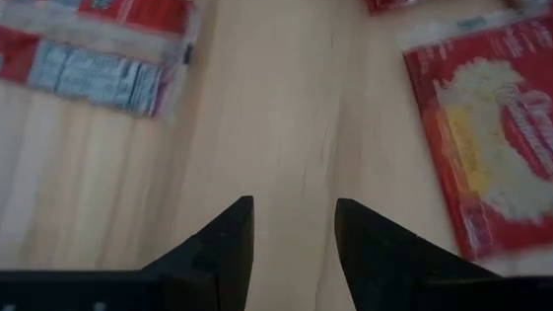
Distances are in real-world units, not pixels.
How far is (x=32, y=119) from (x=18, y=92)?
2.8 centimetres

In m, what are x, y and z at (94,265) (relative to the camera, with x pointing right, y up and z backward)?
(-0.136, -0.082, -0.233)

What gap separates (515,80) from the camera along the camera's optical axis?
230 mm

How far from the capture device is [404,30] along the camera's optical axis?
252 millimetres

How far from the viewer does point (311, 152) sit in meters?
0.242

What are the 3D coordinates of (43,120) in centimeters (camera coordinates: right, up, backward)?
(-18.7, 2.8, -25.1)

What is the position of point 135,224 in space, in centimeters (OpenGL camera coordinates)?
(-10.6, -5.2, -23.7)

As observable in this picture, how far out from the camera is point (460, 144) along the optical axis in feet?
0.745

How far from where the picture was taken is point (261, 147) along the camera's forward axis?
243 mm

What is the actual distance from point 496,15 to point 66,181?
0.354 meters

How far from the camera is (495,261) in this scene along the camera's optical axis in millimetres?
223

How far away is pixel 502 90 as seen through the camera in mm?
229

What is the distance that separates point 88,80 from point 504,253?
1.101 ft

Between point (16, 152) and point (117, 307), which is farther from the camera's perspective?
point (16, 152)

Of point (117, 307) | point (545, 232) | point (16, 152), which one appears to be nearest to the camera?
point (117, 307)

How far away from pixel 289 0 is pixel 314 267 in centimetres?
20.9

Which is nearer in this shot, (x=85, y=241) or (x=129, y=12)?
(x=85, y=241)

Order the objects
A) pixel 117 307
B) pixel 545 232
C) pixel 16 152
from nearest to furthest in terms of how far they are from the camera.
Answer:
pixel 117 307 < pixel 545 232 < pixel 16 152

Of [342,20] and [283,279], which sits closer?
[283,279]

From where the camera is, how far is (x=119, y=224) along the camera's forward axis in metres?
0.237

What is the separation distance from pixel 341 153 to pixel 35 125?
0.243m

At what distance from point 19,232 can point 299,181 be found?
21.8 cm

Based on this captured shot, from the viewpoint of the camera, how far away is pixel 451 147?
0.228m
